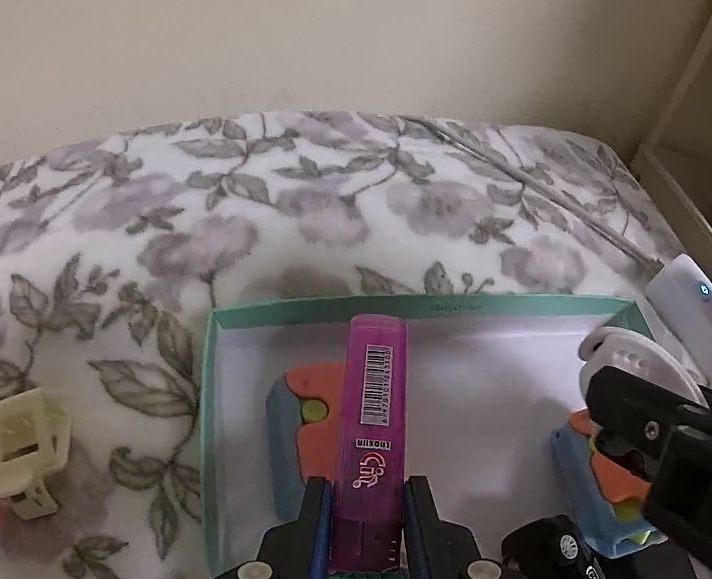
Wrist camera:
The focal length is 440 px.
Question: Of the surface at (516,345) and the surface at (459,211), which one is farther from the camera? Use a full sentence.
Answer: Of the pair the surface at (459,211) and the surface at (516,345), the one farther out is the surface at (459,211).

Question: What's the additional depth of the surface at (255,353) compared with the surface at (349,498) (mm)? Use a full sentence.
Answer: The depth of the surface at (255,353) exceeds that of the surface at (349,498) by 92 mm.

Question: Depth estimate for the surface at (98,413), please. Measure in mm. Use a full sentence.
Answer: Along the camera's viewing axis, the surface at (98,413) is 175 mm out.

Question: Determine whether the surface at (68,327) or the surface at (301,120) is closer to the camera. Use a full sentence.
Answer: In the depth comparison of the surface at (68,327) and the surface at (301,120), the closer one is the surface at (68,327).

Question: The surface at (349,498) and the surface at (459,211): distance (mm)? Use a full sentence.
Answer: The surface at (459,211) lies at a distance from the surface at (349,498) of about 220 mm.

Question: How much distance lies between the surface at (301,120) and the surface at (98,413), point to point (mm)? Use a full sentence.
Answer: The surface at (301,120) and the surface at (98,413) sit about 264 mm from each other.

